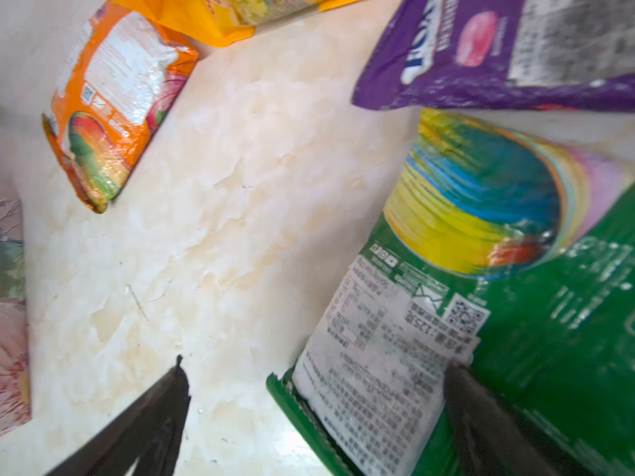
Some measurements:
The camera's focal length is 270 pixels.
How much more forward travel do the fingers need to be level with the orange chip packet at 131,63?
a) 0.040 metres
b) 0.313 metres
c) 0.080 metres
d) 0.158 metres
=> d) 0.158 metres
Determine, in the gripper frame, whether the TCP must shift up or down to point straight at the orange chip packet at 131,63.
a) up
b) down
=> a) up
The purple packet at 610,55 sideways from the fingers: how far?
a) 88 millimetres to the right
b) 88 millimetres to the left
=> a) 88 millimetres to the right
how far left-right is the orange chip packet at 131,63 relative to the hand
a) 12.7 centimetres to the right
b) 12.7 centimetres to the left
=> b) 12.7 centimetres to the left
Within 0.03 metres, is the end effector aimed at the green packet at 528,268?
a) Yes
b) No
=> b) No
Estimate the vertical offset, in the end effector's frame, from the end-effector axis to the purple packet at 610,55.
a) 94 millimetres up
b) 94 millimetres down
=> a) 94 millimetres up
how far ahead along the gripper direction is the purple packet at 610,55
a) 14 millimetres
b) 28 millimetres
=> b) 28 millimetres
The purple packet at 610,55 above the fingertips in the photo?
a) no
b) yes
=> b) yes
